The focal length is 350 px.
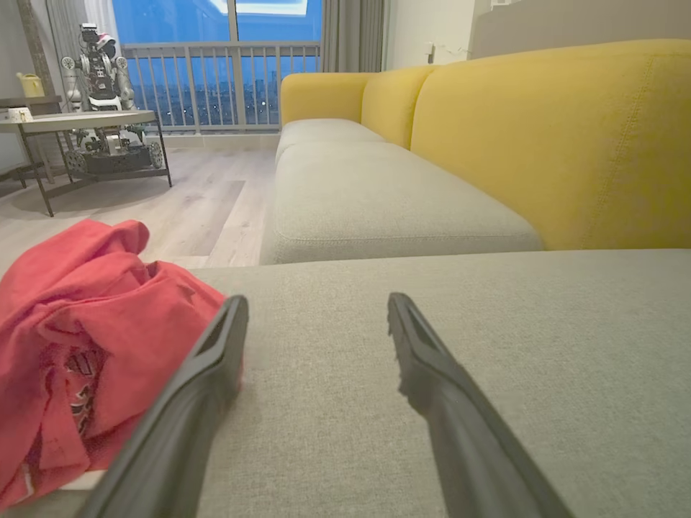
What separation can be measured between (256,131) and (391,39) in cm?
141.2

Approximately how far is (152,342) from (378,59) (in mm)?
3266

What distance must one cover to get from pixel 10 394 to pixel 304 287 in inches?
10.93

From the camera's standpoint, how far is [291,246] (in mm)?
655

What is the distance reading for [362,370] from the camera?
0.293 m

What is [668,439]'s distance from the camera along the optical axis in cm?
24.8

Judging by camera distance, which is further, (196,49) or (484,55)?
(196,49)

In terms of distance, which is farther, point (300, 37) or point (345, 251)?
point (300, 37)

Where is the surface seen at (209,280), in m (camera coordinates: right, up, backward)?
(-0.171, -0.027, -0.429)

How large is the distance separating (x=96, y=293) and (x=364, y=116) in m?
2.285

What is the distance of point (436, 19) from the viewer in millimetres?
1883

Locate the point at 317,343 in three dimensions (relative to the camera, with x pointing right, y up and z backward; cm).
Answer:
(-2.6, -7.6, -32.0)

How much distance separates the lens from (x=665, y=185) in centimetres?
62.0

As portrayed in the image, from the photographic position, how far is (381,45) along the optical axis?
2906 millimetres

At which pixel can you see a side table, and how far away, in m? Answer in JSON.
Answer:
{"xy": [78, 122], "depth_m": 1.475}

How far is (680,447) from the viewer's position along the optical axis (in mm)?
244

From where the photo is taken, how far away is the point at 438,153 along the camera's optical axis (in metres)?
1.218

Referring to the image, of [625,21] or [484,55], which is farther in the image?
[484,55]
